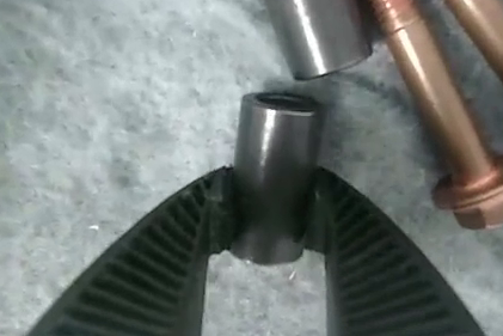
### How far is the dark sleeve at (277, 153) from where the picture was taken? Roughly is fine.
11 centimetres.

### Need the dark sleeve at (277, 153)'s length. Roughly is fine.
4 centimetres.

